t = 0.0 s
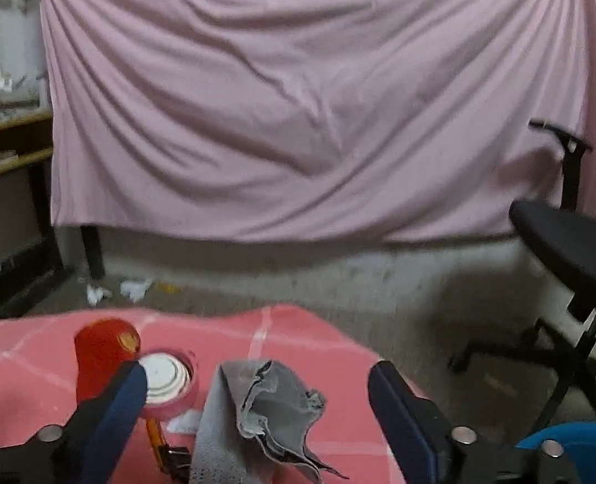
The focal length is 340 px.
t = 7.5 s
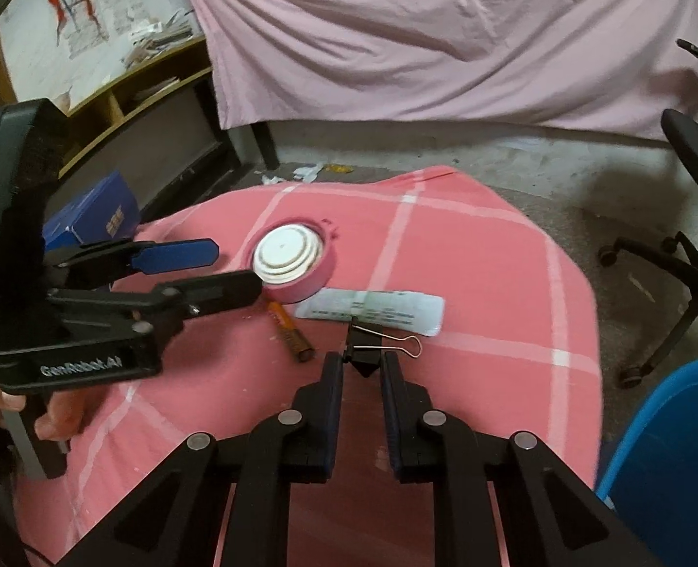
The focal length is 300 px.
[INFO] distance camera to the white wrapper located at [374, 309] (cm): 15.6
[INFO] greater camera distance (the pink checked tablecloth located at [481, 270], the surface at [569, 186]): surface at [569, 186]
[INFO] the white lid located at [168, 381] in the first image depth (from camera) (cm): 20.3
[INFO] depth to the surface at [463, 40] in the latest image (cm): 54.8
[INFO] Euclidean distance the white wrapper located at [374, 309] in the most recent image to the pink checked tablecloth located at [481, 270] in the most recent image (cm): 6.6
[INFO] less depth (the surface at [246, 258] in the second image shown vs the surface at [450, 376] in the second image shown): surface at [450, 376] in the second image shown
